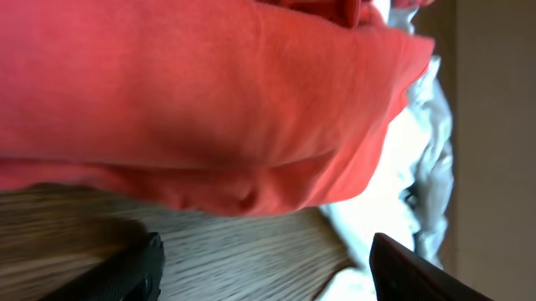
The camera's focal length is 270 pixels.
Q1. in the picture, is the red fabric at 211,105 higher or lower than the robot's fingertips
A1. Higher

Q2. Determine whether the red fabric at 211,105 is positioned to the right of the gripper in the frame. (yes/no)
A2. No

